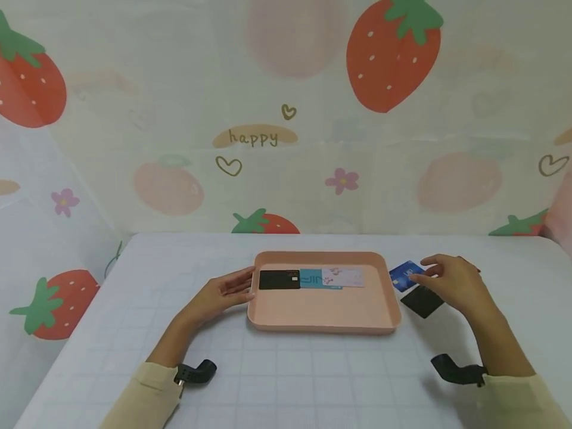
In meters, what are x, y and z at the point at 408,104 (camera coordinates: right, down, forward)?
(0.208, -0.208, 0.534)

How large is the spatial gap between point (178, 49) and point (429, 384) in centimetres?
70.6

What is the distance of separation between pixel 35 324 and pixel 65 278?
0.336 feet

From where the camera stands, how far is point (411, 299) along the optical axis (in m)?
0.608

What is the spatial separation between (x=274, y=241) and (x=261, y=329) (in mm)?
251

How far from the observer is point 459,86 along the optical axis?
51.2 centimetres

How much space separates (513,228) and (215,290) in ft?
2.195

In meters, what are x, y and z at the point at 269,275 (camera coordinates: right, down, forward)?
(-0.037, 0.148, 0.663)

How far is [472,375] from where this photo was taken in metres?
0.416

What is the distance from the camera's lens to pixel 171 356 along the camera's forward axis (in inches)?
19.09

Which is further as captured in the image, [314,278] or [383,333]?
[314,278]

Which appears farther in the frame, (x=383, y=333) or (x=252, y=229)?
(x=252, y=229)

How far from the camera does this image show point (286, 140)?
0.582 metres

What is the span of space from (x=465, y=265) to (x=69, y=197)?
0.775 meters

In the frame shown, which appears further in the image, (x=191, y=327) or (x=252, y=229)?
(x=252, y=229)

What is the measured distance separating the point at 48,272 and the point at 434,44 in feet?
2.666

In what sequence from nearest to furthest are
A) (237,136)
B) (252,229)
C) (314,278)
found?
(237,136)
(314,278)
(252,229)

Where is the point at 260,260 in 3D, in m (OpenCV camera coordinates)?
(-0.057, 0.114, 0.675)

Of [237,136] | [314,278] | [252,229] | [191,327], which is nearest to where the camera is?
[191,327]

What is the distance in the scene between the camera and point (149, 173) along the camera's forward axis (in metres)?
0.652

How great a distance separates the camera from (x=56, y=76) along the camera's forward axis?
498 mm

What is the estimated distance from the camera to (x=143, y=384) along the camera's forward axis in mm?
428

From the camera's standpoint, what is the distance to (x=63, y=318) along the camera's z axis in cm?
62.1
